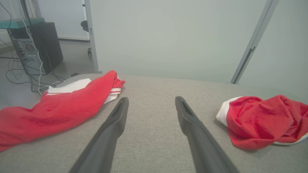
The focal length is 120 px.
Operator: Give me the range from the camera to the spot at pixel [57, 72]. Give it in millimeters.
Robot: 1389 mm.
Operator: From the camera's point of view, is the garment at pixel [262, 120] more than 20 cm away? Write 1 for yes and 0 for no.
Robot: 1
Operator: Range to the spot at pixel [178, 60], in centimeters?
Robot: 79.3 cm.
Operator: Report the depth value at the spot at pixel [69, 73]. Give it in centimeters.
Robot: 141.0 cm.
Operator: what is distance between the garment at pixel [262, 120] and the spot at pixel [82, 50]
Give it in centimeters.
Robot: 258.2 cm.
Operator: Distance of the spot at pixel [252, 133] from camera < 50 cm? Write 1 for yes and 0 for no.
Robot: 1
